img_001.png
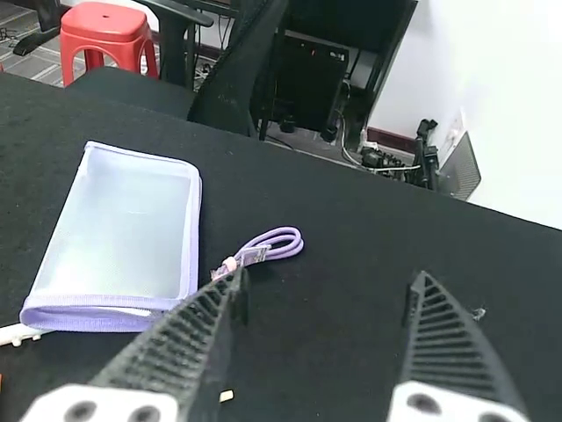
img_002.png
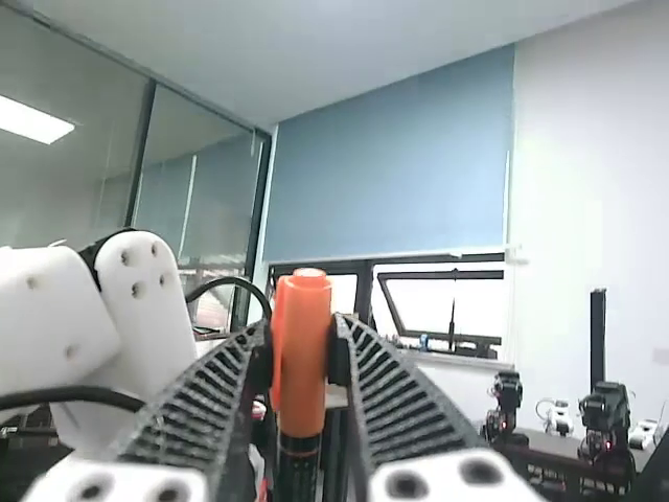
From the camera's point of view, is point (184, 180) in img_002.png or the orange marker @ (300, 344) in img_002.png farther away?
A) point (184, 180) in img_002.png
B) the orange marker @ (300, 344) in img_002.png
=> A) point (184, 180) in img_002.png
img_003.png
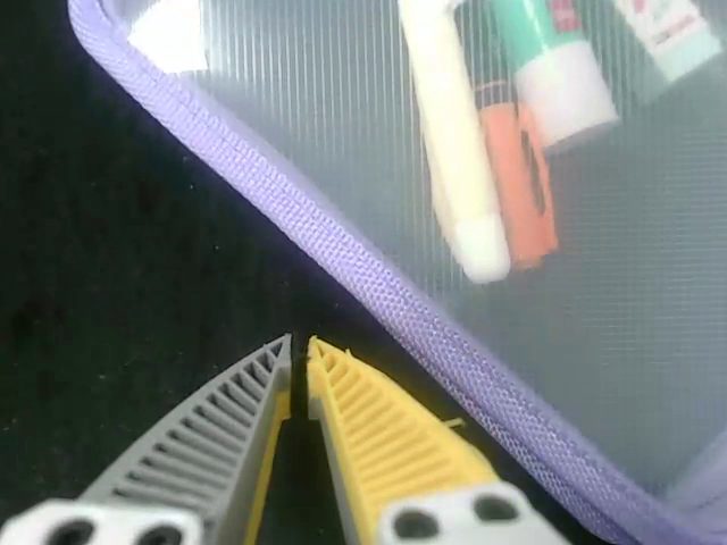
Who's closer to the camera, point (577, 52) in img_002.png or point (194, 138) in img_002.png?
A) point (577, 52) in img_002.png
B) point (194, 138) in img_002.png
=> A) point (577, 52) in img_002.png
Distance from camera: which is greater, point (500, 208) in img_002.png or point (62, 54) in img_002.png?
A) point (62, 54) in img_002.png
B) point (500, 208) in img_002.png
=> A) point (62, 54) in img_002.png
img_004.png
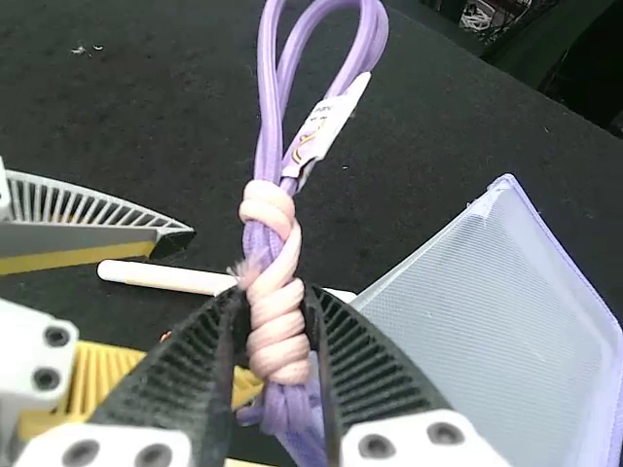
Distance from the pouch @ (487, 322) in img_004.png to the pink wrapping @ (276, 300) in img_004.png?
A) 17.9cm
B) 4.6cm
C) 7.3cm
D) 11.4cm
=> A) 17.9cm
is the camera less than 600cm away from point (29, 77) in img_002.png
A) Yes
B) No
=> A) Yes
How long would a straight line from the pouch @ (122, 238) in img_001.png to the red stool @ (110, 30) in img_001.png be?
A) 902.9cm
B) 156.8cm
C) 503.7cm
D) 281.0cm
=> B) 156.8cm
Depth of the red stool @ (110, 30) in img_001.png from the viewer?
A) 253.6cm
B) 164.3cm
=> B) 164.3cm
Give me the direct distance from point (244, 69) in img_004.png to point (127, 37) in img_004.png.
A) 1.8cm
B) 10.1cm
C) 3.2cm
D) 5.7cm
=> B) 10.1cm
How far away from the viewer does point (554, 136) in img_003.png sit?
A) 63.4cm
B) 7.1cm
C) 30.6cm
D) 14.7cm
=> D) 14.7cm
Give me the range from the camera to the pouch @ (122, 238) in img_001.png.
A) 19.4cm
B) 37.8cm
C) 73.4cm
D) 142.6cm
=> B) 37.8cm
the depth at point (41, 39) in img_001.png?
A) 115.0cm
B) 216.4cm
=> B) 216.4cm
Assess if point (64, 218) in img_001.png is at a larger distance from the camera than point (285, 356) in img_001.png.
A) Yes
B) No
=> A) Yes
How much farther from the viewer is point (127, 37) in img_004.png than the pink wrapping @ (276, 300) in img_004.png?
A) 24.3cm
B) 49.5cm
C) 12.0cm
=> A) 24.3cm
